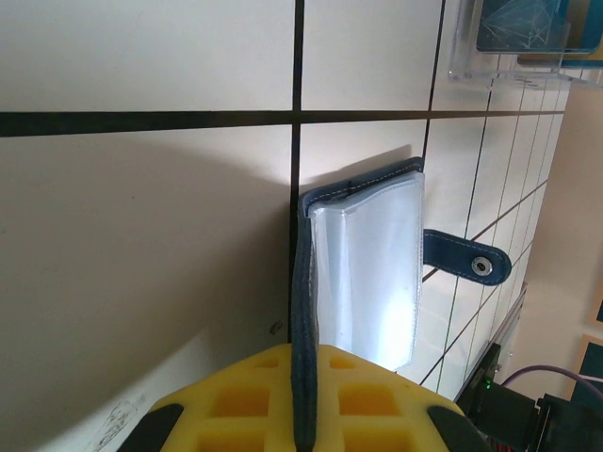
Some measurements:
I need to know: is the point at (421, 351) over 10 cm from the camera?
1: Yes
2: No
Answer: 1
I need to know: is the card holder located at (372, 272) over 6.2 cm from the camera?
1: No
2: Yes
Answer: 2
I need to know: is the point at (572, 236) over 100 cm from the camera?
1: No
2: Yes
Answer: 1
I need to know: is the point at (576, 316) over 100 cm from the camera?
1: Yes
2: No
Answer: 2
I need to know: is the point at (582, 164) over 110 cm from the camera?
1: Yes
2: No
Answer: 2
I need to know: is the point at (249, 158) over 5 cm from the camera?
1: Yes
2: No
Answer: 1
